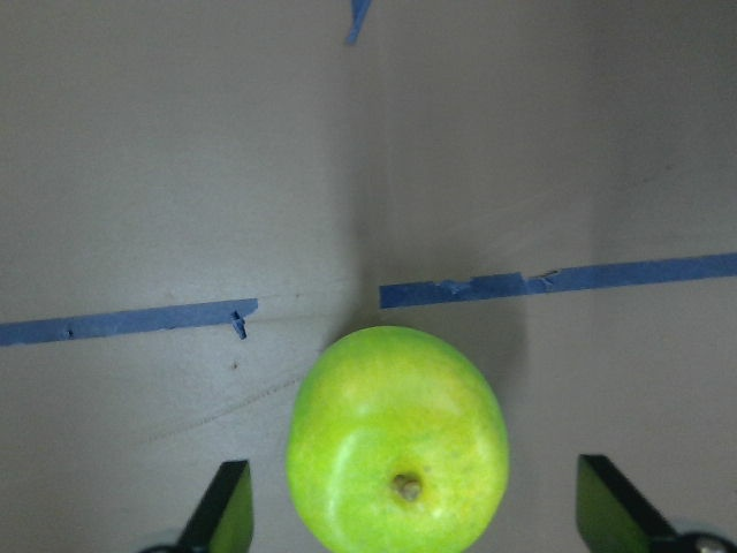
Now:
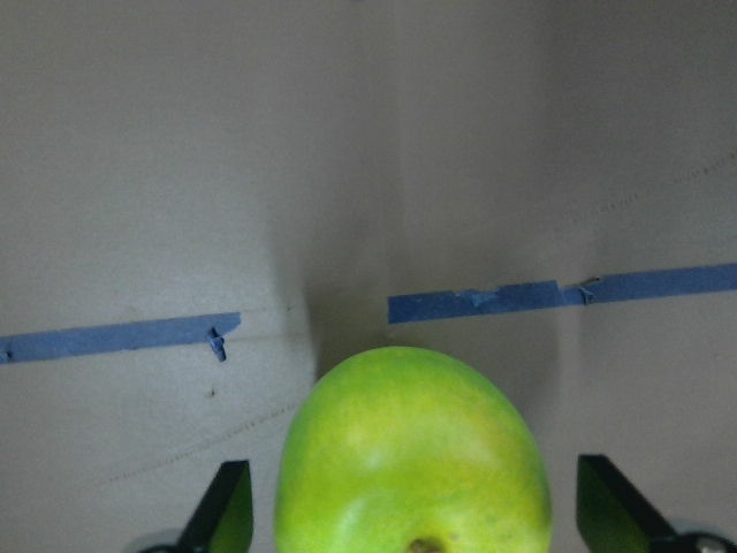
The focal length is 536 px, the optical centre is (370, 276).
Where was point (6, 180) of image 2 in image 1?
[70, 190]
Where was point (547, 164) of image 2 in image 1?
[511, 175]
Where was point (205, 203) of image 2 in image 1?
[230, 208]
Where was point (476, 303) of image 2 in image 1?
[453, 291]
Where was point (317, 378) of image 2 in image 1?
[321, 353]
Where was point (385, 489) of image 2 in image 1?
[370, 429]
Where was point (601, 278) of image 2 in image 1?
[559, 270]
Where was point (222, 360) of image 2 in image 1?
[243, 338]
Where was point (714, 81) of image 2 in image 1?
[650, 105]
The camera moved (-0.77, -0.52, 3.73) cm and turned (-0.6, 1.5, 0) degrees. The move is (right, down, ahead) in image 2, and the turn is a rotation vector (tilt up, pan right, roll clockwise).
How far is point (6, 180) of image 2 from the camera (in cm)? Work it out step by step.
Same point in image 1: (70, 190)
Lens distortion: small
Corrected for the turn = (70, 190) rotated by (0.6, -1.5, 0) degrees = (51, 183)
Parallax in x = 51 - 6 = 45 px
Pixels from centre = 51 - 370 = -319 px
Depth = (focal length × move right - pixels from centre × move ahead) / parallax = (536 × (-0.77) - (-319) × 3.73) / 45 = (-412.72 - (-1189.87)) / 45 = 777.15 / 45 = 17.3 cm
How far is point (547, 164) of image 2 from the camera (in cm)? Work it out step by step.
Same point in image 1: (511, 175)
Lens distortion: small
Corrected for the turn = (511, 175) rotated by (0.6, -1.5, 0) degrees = (496, 170)
Parallax in x = 496 - 547 = -51 px
Pixels from centre = 496 - 370 = 126 px
Depth = (focal length × move right - pixels from centre × move ahead) / parallax = (536 × (-0.77) - 126 × 3.73) / (-51) = (-412.72 - 469.98) / (-51) = -882.7 / (-51) = 17.3 cm
